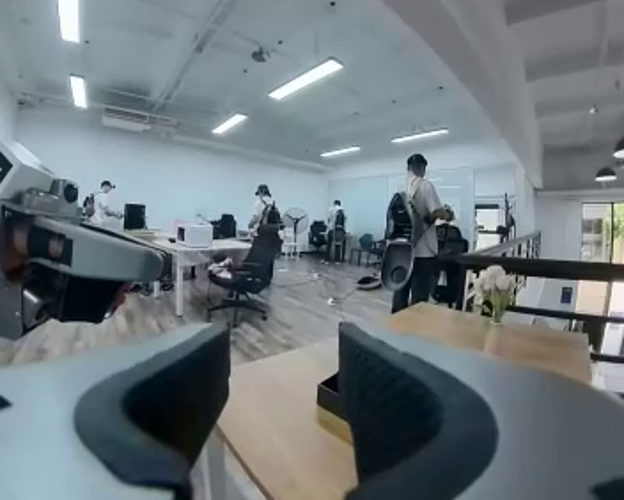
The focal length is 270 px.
depth of the spot at 185,107
Answer in feet. Tell me briefly.
=> 15.7 feet.
Say the depth of the spot at 357,231. Answer in feet. Tell me briefly.
=> 21.6 feet, roughly.
Quick one: the spot at 421,13 nearer the lens than the spot at 119,211? Yes or no?
=> yes
the spot at 211,144 or the spot at 491,334 nearer to camera
Tell me briefly.
=> Looks like the spot at 491,334.
How far is the spot at 211,144 from the spot at 421,13, in feet? Tell me briefly.
=> roughly 17.9 feet
